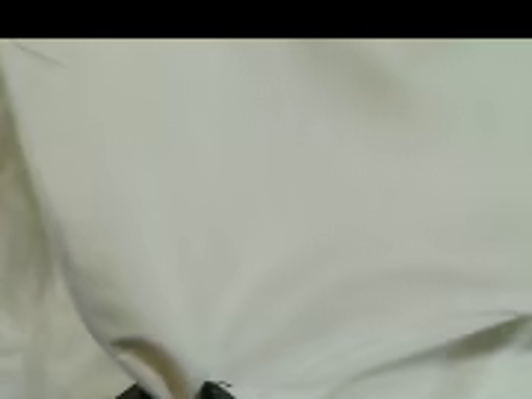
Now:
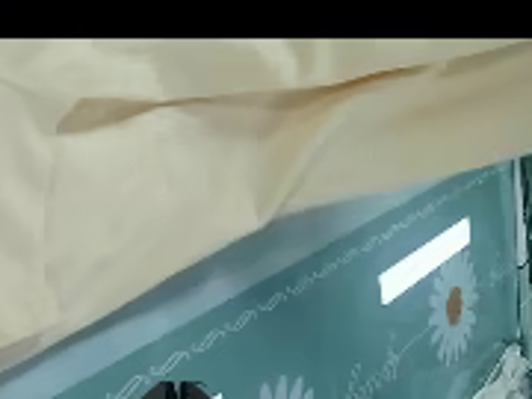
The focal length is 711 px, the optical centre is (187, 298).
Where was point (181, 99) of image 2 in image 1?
out of view
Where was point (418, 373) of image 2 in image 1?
out of view
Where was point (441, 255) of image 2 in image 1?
out of view
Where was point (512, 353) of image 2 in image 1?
out of view
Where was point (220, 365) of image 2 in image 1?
out of view
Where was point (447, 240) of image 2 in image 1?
out of view
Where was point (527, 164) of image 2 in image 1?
out of view
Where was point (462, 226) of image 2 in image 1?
out of view
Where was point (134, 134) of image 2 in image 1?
out of view
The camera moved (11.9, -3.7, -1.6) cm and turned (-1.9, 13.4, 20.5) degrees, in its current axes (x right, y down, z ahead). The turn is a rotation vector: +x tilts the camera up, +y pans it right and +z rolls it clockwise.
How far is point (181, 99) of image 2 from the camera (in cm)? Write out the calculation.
In image 1: out of view, so can't triangulate
Depth ≈ 41.3 cm
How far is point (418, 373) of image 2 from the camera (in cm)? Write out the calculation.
In image 1: out of view, so can't triangulate
Depth ≈ 66.7 cm
